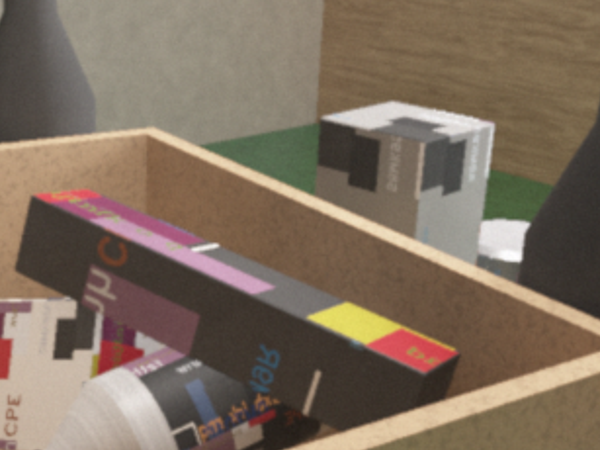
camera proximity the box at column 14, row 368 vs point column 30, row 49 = box at column 14, row 368
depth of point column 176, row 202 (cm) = 66.7
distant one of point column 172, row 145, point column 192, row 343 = point column 172, row 145
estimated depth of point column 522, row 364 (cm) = 45.8
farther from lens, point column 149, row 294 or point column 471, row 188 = point column 471, row 188
